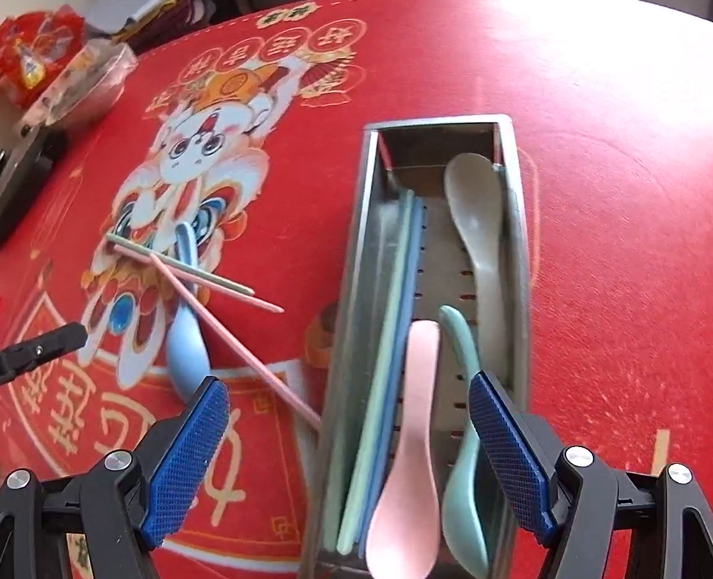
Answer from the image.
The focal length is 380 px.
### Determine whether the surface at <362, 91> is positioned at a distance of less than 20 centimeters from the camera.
nope

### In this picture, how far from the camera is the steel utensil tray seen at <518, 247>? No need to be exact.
18 centimeters

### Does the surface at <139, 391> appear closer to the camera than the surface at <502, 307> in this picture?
nope

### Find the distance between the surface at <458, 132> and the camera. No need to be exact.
23 centimeters

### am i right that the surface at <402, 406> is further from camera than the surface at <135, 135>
nope

